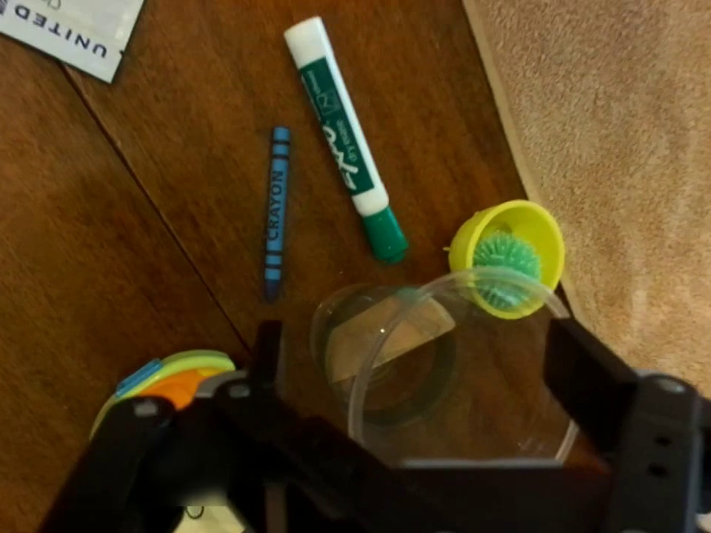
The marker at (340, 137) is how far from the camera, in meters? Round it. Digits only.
0.26

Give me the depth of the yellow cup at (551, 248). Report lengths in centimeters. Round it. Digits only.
29

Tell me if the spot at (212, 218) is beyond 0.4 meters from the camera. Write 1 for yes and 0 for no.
0

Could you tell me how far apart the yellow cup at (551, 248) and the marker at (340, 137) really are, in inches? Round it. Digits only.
5

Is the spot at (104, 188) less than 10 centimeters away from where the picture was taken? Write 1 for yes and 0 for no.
0

